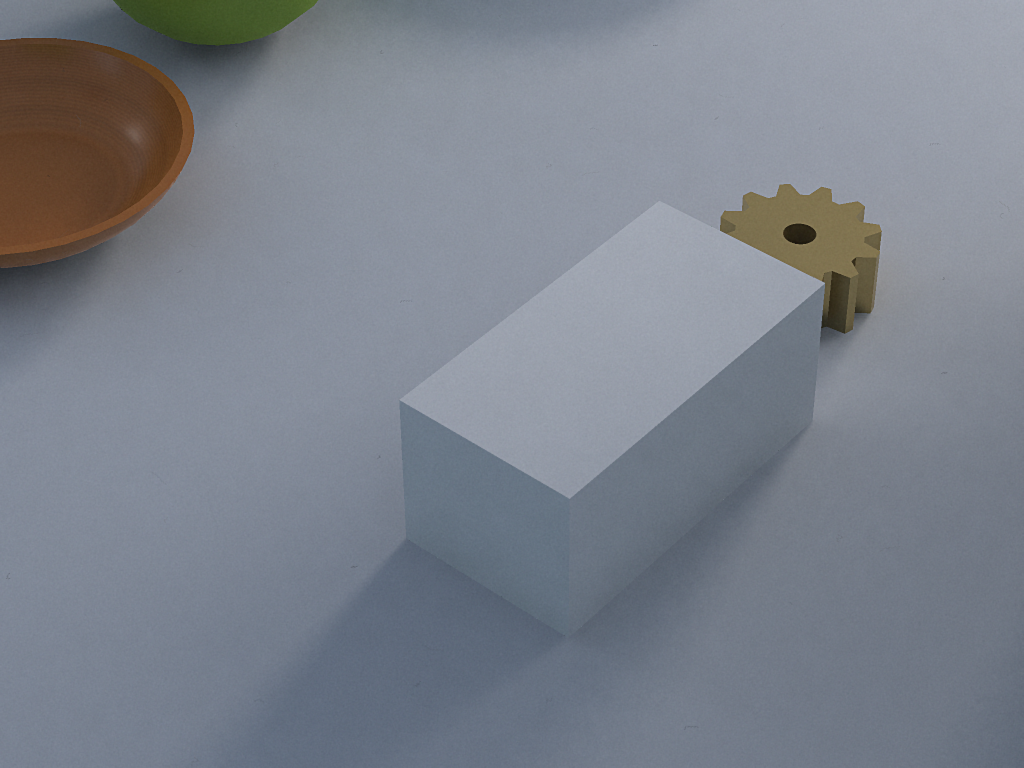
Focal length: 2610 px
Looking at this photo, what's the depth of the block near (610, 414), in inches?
22 in
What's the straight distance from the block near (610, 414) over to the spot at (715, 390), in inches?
1 in
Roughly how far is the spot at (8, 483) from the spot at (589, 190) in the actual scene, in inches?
7 in
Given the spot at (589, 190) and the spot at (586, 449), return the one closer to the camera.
the spot at (586, 449)
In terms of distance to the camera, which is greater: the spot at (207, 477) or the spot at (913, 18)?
the spot at (913, 18)
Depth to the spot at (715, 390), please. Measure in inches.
23 in
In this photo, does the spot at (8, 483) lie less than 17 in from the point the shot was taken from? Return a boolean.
false
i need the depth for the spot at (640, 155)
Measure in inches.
28 in
